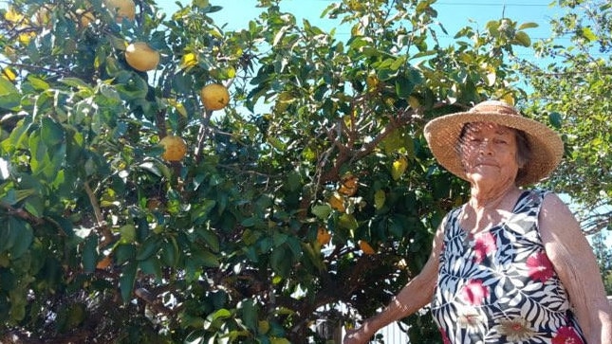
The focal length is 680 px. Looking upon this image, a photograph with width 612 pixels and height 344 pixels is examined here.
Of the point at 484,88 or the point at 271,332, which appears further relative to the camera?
the point at 484,88

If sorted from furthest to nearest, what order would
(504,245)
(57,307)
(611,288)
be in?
1. (611,288)
2. (57,307)
3. (504,245)

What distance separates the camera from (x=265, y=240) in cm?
220

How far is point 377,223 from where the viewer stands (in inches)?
104

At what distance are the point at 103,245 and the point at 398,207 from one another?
3.83 ft

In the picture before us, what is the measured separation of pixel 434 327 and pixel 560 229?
141cm

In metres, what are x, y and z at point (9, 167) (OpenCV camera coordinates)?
(-0.75, -0.01, 1.72)

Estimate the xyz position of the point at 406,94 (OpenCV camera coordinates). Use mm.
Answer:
(350, -271, 2352)

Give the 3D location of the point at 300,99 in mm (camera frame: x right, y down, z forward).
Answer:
(-22, -282, 2609)

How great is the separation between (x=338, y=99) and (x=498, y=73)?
63 centimetres

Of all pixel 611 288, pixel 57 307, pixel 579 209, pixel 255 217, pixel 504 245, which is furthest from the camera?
pixel 611 288

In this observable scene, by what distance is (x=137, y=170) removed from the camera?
7.20 ft

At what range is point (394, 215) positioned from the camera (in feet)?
8.64

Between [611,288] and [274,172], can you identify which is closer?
[274,172]

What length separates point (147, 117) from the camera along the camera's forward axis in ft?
7.39

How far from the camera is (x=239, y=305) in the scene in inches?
84.0

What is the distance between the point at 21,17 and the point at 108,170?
0.92 meters

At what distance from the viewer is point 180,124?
2562 mm

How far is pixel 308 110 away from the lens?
265 centimetres

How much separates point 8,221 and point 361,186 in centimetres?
142

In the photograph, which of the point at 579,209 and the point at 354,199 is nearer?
the point at 354,199

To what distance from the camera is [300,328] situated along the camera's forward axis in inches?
111

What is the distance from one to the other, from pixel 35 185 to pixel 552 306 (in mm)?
1363
